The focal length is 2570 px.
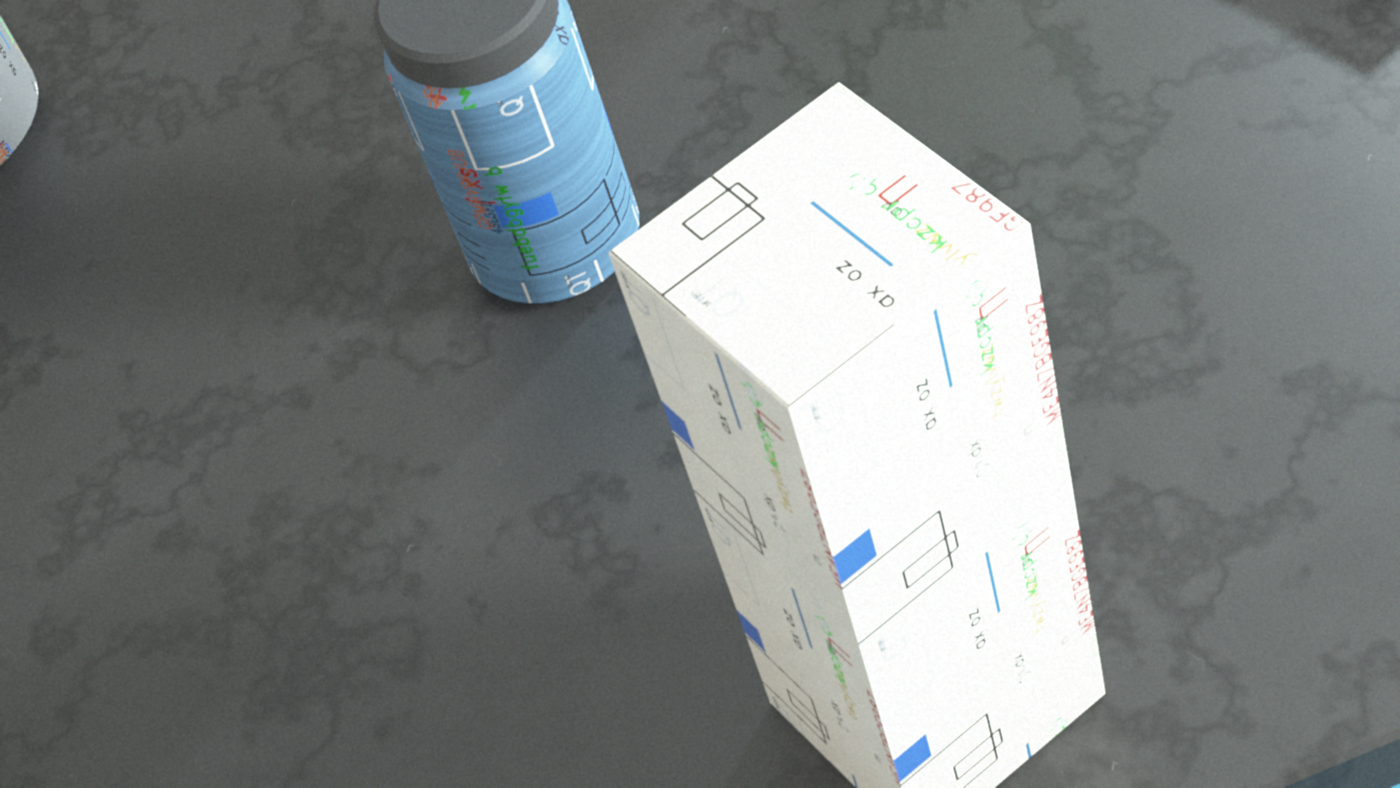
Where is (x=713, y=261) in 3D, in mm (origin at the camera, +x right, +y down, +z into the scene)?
(3, -30, 588)

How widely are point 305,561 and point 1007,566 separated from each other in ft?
0.870

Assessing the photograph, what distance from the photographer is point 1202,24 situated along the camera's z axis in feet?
2.909

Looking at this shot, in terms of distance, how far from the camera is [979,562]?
0.648 m

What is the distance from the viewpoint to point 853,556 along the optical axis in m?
0.608

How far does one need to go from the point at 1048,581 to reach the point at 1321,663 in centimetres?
10.3

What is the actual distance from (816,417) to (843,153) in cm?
7.0

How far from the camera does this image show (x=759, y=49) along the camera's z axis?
924 millimetres

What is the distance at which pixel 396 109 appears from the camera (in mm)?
944

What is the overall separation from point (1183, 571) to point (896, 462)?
189mm

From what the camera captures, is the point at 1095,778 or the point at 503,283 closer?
the point at 1095,778

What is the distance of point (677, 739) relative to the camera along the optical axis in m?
0.756

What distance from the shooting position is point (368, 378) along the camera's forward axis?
867 mm

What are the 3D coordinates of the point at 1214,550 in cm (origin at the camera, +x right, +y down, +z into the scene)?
(15.2, 4.6, 75.8)

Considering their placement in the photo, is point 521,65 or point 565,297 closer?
point 521,65

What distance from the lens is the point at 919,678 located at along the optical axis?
662 mm

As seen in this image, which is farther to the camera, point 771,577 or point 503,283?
point 503,283
